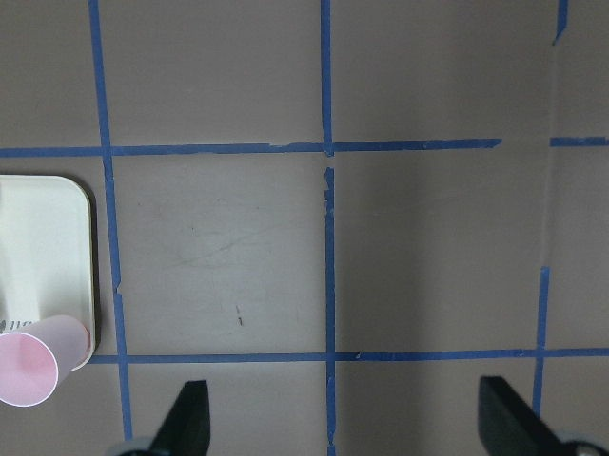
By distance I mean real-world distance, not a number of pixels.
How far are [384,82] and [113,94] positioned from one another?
0.944 feet

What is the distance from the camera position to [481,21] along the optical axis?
454 mm

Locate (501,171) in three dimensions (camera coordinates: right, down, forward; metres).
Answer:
(0.210, -0.063, 0.477)

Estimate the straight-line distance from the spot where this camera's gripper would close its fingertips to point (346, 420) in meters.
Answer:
0.399

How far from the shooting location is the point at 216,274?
1.629ft

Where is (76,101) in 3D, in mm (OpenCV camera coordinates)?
(-246, -138, 470)

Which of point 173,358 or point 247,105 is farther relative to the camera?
point 173,358

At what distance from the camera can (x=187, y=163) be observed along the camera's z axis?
479 millimetres

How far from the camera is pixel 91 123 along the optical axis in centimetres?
47.4

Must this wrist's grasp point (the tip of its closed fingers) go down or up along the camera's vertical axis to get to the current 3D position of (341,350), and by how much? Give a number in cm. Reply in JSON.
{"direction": "down", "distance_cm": 8.1}

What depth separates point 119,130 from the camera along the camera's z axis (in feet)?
1.556

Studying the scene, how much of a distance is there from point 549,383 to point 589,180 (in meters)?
0.236

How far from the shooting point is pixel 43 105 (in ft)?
1.546

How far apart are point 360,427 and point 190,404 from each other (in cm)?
44.6

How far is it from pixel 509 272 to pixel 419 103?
213 millimetres

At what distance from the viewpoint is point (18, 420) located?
52.5 cm

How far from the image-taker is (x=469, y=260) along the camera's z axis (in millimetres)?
492

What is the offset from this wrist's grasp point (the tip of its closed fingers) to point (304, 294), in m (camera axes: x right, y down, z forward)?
(-0.016, 0.016, 0.339)

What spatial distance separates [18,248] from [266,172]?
11.45 inches

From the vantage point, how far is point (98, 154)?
478 millimetres

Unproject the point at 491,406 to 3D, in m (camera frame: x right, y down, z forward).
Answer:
(0.057, 0.054, 0.136)

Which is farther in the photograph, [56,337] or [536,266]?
[536,266]

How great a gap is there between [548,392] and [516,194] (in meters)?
0.239

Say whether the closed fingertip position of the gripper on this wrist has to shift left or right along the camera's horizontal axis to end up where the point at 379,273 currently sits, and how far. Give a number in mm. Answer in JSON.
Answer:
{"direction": "right", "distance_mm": 68}

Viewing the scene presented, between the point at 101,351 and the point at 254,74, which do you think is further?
the point at 101,351
